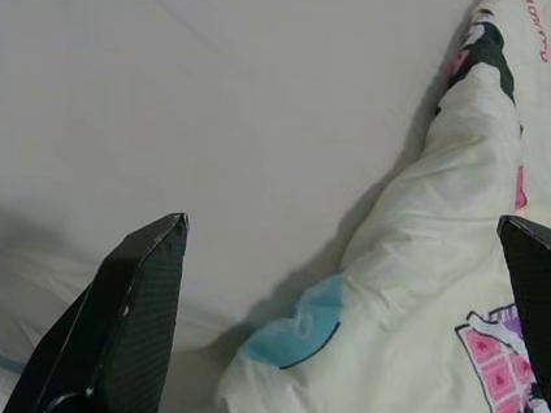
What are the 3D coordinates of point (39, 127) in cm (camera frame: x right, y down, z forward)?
(-13.8, -4.6, 29.8)

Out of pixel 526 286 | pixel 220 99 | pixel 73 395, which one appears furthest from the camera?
pixel 220 99

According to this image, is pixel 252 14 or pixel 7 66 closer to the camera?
pixel 7 66

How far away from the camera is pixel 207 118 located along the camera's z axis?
1.197 ft

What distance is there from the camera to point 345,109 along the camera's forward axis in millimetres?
449

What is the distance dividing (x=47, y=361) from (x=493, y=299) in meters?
0.441

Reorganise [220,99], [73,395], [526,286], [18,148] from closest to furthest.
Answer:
[73,395] < [526,286] < [18,148] < [220,99]

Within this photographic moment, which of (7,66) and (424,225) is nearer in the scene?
(7,66)

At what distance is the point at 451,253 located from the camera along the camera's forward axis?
397 mm

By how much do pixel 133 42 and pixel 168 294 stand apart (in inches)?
11.32

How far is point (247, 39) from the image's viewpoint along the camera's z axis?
40.5 centimetres

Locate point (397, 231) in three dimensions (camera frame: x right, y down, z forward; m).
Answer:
(0.093, 0.018, 0.381)

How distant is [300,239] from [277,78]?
136 mm

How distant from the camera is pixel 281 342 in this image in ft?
1.044

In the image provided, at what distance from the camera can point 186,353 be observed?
0.378 m

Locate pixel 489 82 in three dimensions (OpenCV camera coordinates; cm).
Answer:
(23.4, -13.5, 52.5)

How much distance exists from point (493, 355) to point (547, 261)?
1.232ft

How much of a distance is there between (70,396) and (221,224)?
11.18 inches

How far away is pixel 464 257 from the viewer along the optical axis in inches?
16.03

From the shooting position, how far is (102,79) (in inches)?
12.82

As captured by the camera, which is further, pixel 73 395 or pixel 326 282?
pixel 326 282

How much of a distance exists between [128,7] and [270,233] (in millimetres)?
191

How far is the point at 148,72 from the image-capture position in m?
0.346
